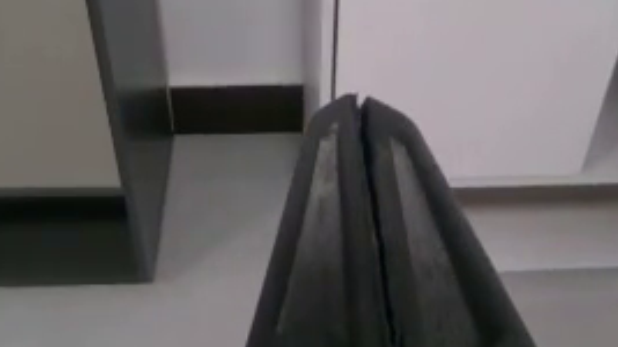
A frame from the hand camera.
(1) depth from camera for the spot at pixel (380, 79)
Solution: Roughly 60.9 cm.
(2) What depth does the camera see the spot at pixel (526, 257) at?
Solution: I'd say 77.2 cm.
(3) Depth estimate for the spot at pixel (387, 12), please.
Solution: The camera is 56.9 cm from the spot at pixel (387, 12).
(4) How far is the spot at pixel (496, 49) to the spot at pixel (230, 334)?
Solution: 35.7 cm
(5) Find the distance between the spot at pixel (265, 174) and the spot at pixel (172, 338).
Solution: Somewhere around 24.7 cm.
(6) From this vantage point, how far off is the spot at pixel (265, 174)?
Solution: I'd estimate 89.1 cm.
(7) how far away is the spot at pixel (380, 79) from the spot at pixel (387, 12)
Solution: Best guess: 6.1 cm.
